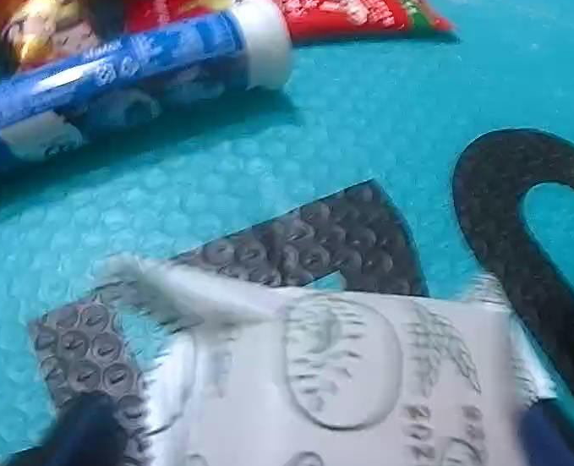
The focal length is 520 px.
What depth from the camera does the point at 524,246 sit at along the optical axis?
0.151 metres

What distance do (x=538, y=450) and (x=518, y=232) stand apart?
3.42 inches

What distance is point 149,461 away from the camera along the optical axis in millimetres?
109

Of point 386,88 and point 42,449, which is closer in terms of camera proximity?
point 42,449

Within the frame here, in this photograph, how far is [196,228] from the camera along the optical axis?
0.145 m

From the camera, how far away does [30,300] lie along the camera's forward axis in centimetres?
12.8

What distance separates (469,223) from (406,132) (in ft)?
0.132

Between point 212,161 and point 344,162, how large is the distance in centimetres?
4.1

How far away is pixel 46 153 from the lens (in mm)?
143

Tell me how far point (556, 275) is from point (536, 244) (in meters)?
0.012

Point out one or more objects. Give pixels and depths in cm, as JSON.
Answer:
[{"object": "white bread pack", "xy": [337, 464], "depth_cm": 7.5}]

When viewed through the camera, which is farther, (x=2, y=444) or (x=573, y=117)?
(x=573, y=117)

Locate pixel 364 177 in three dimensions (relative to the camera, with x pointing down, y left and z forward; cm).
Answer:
(-1.7, -2.4, 16.0)

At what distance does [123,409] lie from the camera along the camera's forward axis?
0.115m

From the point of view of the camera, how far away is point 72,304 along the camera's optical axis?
12.9cm

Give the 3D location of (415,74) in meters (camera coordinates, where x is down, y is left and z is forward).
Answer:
(-0.062, -0.049, 0.191)

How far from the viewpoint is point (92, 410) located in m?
0.099

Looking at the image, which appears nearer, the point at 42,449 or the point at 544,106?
the point at 42,449
